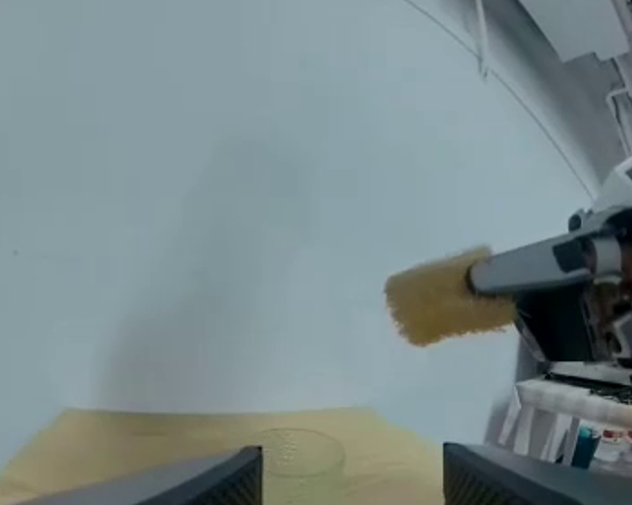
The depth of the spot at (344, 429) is 42.2 cm.
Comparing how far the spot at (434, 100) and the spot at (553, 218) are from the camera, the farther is the spot at (553, 218).
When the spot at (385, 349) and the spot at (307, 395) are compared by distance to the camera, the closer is the spot at (307, 395).
